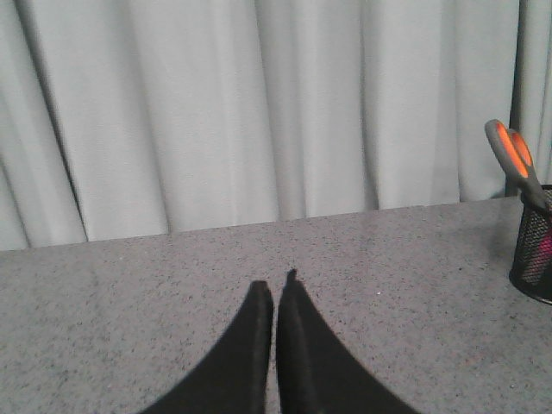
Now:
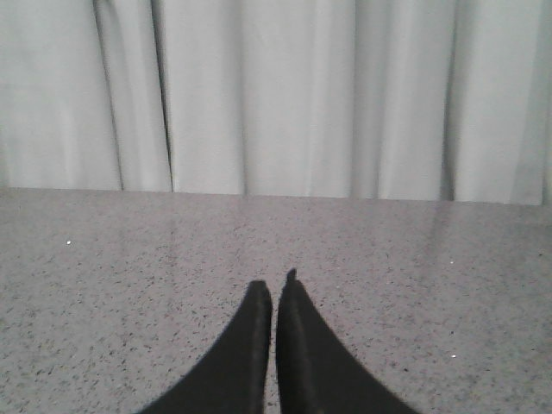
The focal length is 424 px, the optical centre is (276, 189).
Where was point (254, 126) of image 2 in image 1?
[169, 159]
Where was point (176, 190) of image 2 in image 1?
[91, 239]
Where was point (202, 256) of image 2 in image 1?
[122, 329]
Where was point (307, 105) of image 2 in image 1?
[222, 133]
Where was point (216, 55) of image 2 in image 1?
[113, 93]
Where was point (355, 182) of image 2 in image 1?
[282, 202]
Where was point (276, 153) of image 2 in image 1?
[197, 185]
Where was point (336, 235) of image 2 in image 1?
[266, 274]
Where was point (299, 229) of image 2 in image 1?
[228, 272]
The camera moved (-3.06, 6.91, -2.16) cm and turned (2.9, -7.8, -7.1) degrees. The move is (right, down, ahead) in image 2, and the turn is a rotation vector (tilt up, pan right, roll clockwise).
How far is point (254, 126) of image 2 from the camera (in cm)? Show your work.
Match in image 1: (169, 159)
Lens distortion: small
Without the rotation = (169, 159) rotated by (-2.9, 7.8, 7.1) degrees = (232, 172)
Parallax in y = 172 - 126 = 46 px
Pixels from centre = 172 - 189 = -17 px
Depth = (focal length * move down - pixels from centre * move ahead) / parallax = (424 * 6.91 - (-17) * (-2.16)) / 46 = (2929.84 - 36.72) / 46 = 2893.12 / 46 = 62.9 cm
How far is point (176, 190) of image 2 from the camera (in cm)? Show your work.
Match in image 1: (91, 239)
Lens distortion: small
Without the rotation = (91, 239) rotated by (-2.9, 7.8, 7.1) degrees = (150, 239)
Parallax in y = 239 - 190 = 49 px
Pixels from centre = 239 - 189 = 50 px
Depth = (focal length * move down - pixels from centre * move ahead) / parallax = (424 * 6.91 - 50 * (-2.16)) / 49 = (2929.84 - (-108)) / 49 = 3037.84 / 49 = 62.0 cm
